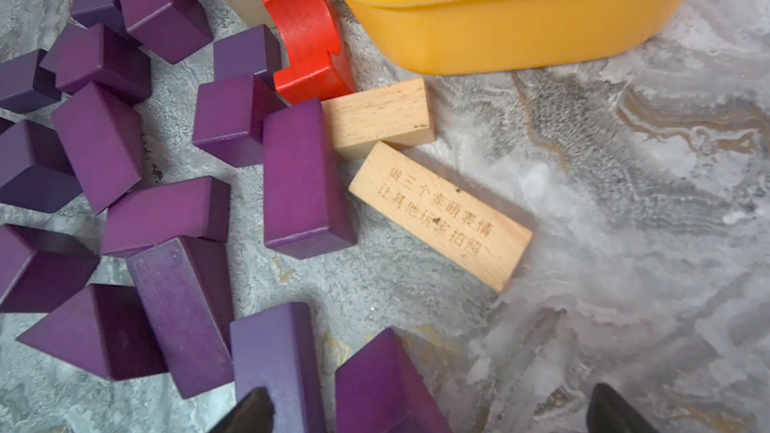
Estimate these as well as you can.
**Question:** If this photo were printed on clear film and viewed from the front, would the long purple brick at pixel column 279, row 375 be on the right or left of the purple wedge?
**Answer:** left

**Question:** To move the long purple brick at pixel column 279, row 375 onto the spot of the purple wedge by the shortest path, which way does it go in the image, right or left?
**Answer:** right

